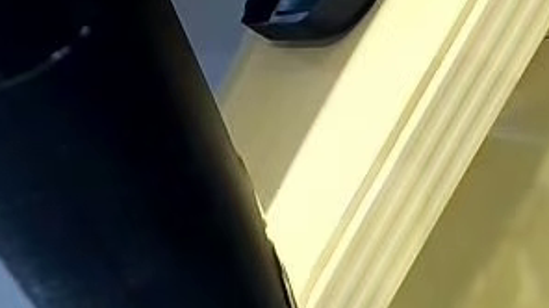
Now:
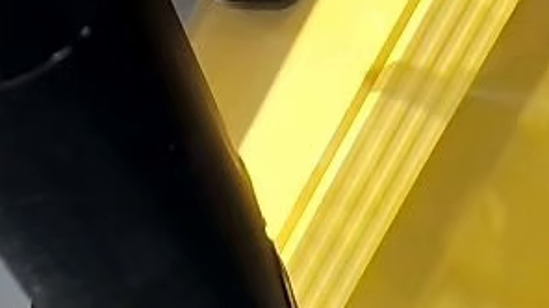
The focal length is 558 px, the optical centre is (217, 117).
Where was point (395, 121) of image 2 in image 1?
[426, 151]
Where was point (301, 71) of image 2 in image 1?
[343, 108]
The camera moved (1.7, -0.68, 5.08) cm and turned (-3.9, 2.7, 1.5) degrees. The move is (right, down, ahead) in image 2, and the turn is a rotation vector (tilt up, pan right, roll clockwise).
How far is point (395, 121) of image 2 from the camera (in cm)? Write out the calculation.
Match in image 1: (426, 151)
Lens distortion: small
Without the rotation = (426, 151) rotated by (3.9, -2.7, -1.5) degrees = (397, 108)
Parallax in y = 108 − 121 = -13 px
Pixels from centre = 108 − 117 = -9 px
Depth = (focal length × move down − pixels from centre × move ahead) / parallax = (558 × (-0.68) − (-9) × 5.08) / (-13) = (-379.44 − (-45.72)) / (-13) = -333.72 / (-13) = 25.7 cm
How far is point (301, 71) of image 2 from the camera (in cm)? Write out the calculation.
Match in image 1: (343, 108)
Lens distortion: small
Without the rotation = (343, 108) rotated by (3.9, -2.7, -1.5) degrees = (315, 67)
Parallax in x = 315 − 301 = 14 px
Pixels from centre = 315 − 217 = 98 px
Depth = (focal length × move right − pixels from centre × move ahead) / parallax = (558 × 1.7 − 98 × 5.08) / 14 = (948.6 − 497.84) / 14 = 450.76 / 14 = 32.2 cm
